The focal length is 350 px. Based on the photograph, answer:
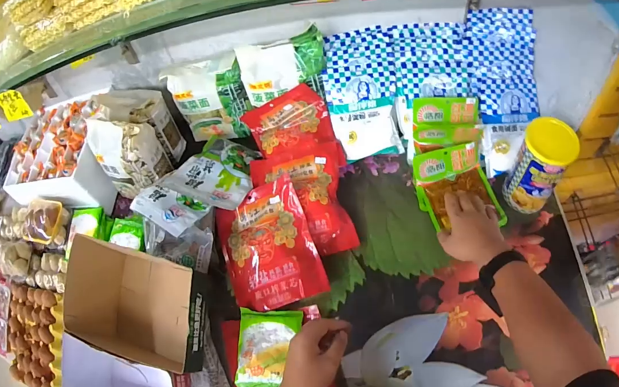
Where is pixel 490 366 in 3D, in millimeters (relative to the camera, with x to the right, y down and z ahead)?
(287, 316, 507)

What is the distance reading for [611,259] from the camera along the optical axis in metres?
0.490

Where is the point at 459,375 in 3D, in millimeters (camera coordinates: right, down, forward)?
(229, 320, 507)

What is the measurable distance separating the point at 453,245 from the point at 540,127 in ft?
0.814

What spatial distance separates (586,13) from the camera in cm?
40.3

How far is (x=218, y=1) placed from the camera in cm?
35.8

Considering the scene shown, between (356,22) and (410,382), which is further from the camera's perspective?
(356,22)

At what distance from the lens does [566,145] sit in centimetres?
47.0

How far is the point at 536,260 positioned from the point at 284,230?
0.487 metres

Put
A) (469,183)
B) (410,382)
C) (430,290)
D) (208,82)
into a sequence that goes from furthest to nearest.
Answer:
(208,82) → (469,183) → (430,290) → (410,382)

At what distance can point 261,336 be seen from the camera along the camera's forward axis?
592 millimetres

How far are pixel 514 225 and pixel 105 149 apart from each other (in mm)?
909

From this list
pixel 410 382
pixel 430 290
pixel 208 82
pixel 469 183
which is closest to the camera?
pixel 410 382

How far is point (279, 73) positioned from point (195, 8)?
0.373 metres

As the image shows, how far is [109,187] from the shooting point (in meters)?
0.812

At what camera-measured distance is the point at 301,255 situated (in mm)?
639

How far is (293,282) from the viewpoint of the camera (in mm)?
620

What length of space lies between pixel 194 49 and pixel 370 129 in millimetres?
469

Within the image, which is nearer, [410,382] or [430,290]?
[410,382]

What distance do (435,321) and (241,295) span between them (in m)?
0.356

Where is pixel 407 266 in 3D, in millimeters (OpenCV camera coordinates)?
(176, 138, 630)

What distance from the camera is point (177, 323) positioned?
596 millimetres
